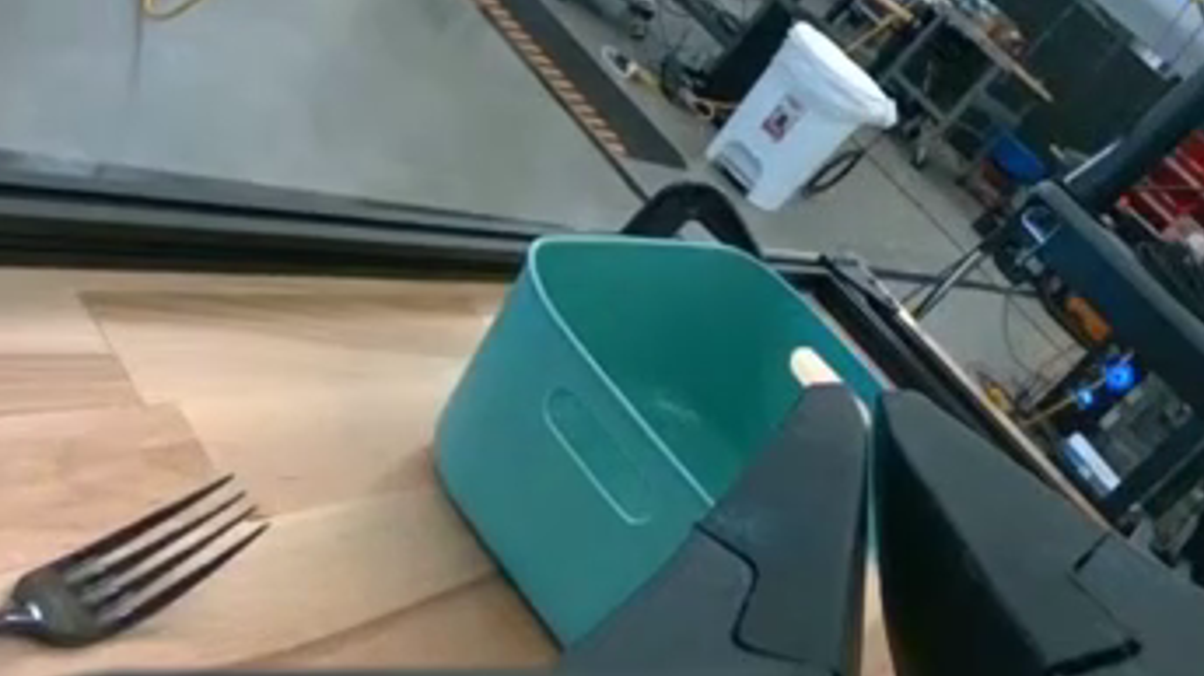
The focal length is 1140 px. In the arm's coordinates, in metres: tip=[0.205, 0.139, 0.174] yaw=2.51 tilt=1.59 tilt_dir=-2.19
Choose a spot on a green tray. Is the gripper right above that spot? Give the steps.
Green tray: pixel (635, 439)
Going straight down, the gripper lands: below the image
Gap right in the image ≈ 0.030 m
Gap up in the image ≈ 0.191 m
Image right, in the arm's axes = (cos(yaw), sin(yaw)) = (cos(2.51), sin(2.51)) = (-0.807, 0.590)
Image up, in the arm's axes = (-sin(yaw), cos(yaw)) = (-0.590, -0.807)
Move = gap right × image right + gap up × image up = 0.030 × (-0.807, 0.590) + 0.191 × (-0.590, -0.807) = (-0.137, -0.136) m
New position = tip + move = (0.205, 0.139) + (-0.137, -0.136) = (0.068, 0.003) m
Distance to move = √((-0.137)² + (-0.136)²) = 0.193 m
Lined up (within 0.02 m)? 0.193 ≥ 0.02, so no
